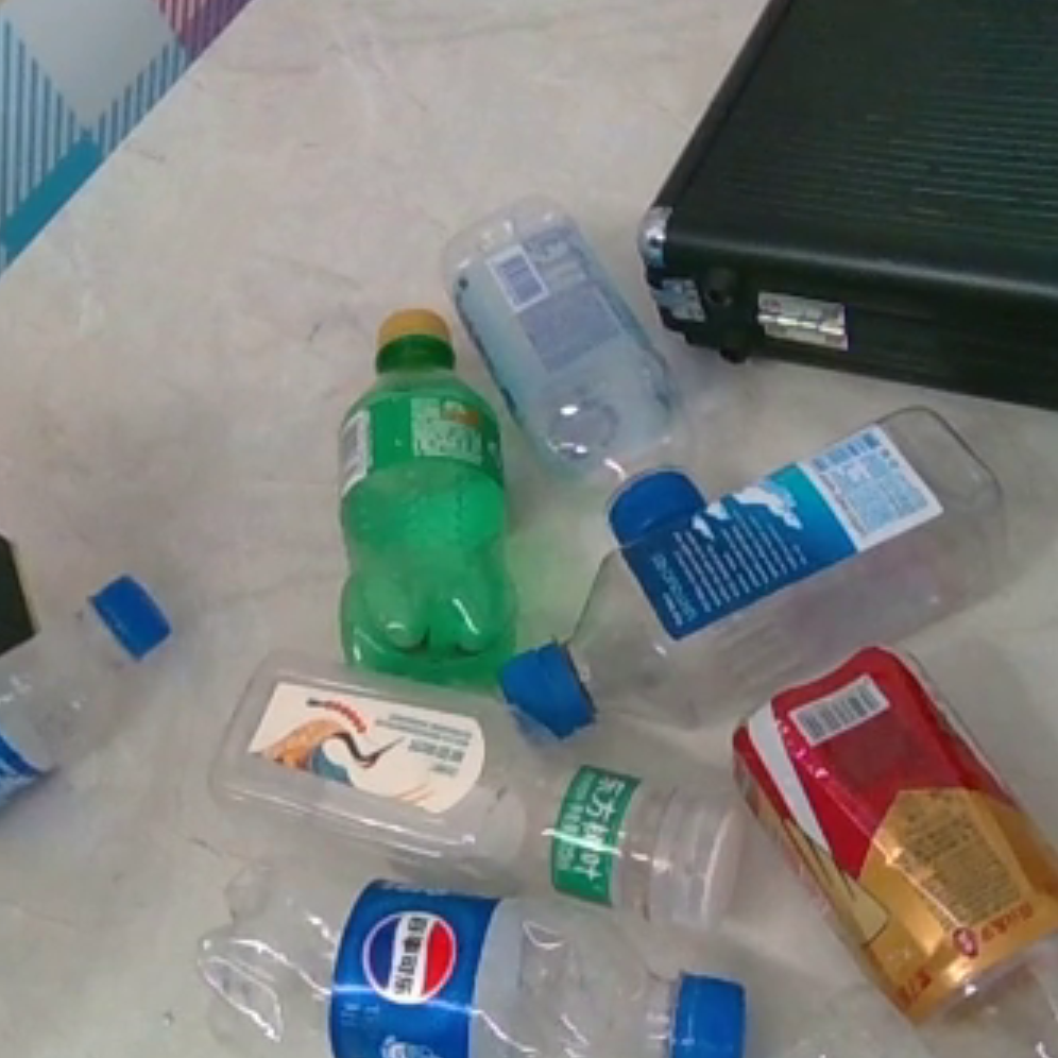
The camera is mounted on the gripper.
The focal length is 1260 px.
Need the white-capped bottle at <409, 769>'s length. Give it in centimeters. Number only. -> 16.3
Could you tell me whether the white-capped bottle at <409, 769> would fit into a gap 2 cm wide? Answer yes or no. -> No
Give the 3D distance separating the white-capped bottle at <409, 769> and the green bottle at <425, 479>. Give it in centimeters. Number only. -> 11.0
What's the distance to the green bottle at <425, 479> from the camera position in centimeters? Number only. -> 43.4
